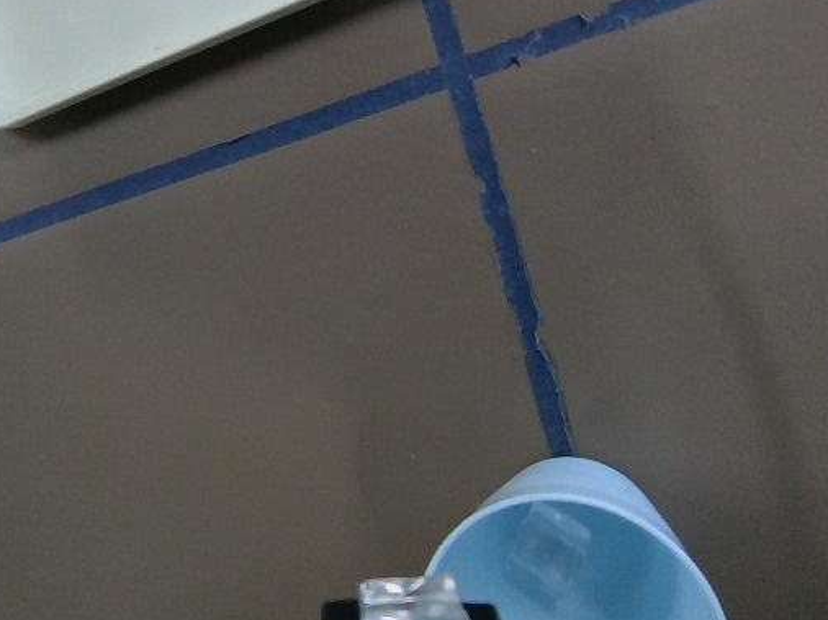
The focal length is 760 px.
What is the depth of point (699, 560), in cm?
25.6
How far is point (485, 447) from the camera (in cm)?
28.0
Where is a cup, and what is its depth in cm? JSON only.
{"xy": [570, 552], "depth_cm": 26.0}
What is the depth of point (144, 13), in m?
0.329
